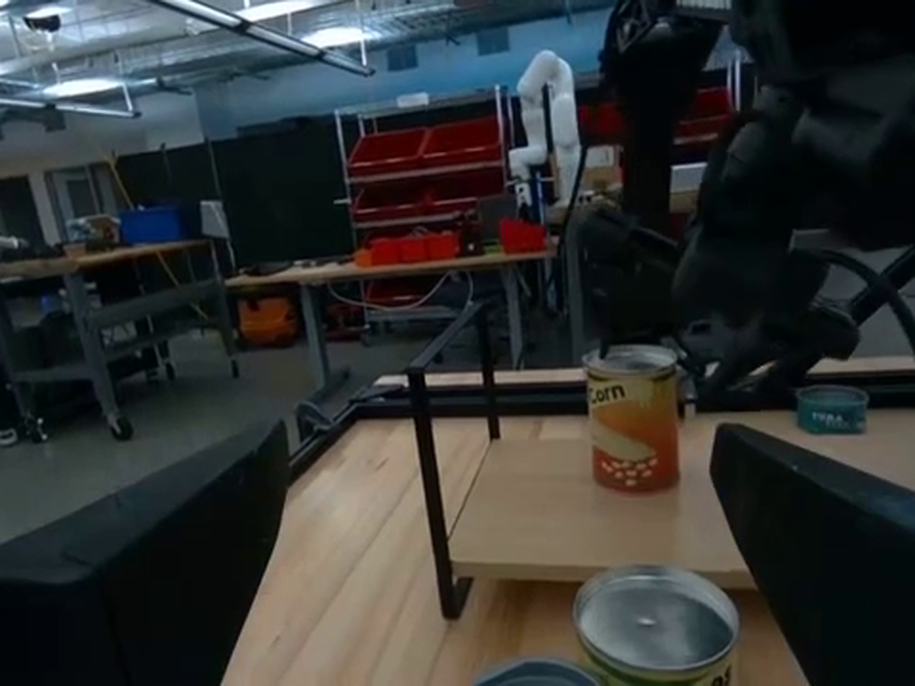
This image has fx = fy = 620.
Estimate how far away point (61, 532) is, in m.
0.064
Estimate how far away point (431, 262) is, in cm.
328.8
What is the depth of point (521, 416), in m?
0.767
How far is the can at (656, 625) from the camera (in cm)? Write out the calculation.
Physical span ≈ 6.6 cm
Endpoints: (576, 625), (738, 625)
Span in pixels = 738 - 576 = 162 px
Distance from the camera = focal length × physical span / span in pixels = 620 × 6.6 / 162 = 25.3 cm
